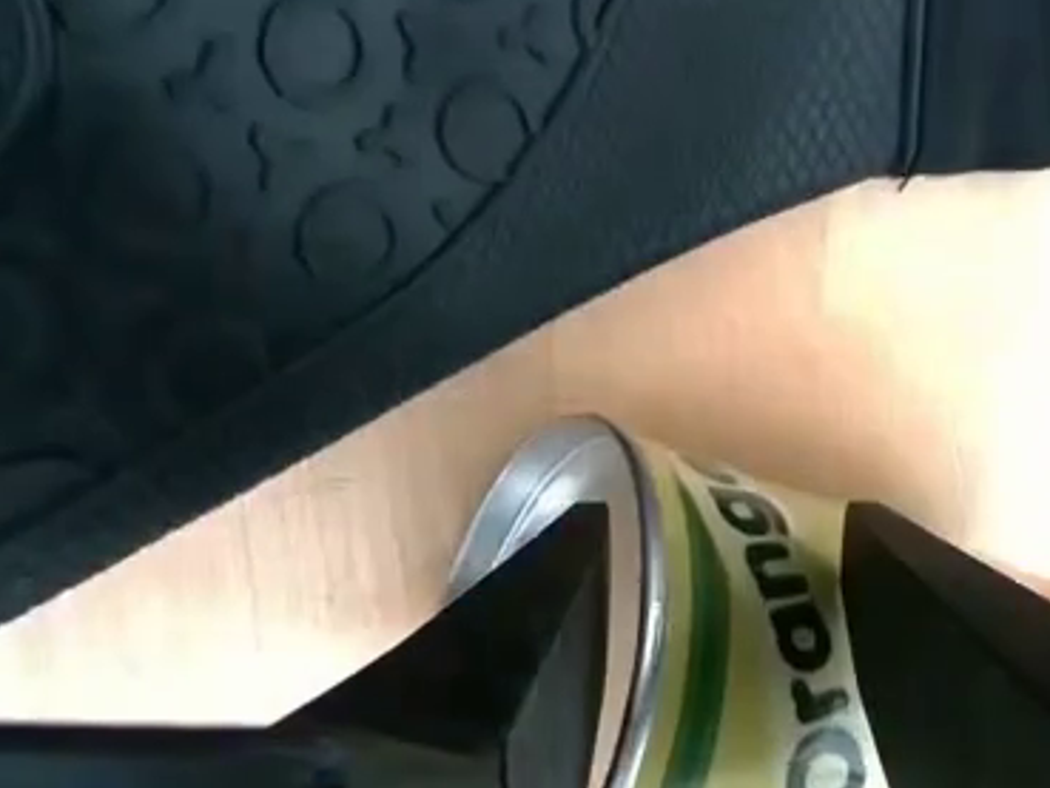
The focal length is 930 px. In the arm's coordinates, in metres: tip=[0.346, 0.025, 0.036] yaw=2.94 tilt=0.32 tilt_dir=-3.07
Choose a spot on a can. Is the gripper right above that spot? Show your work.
Can: pixel (738, 783)
Where the gripper would land: (722, 537)
Offset right in the image ≈ -0.005 m
Offset up in the image ≈ -0.019 m
Image right, in the arm's axes = (cos(yaw), sin(yaw)) = (cos(2.94), sin(2.94)) = (-0.980, 0.200)
Image up, in the arm's axes = (-sin(yaw), cos(yaw)) = (-0.200, -0.980)
Move = offset right × image right + offset up × image up = -0.005 × (-0.980, 0.200) + (-0.019) × (-0.200, -0.980) = (0.009, 0.018) m
Goal = tip + move = (0.346, 0.025) + (0.009, 0.018) = (0.355, 0.043) m
Distance to move = √(0.009² + 0.018²) = 0.02012 m
Lined up (within 0.02 m)? 0.02012 ≥ 0.02, so no
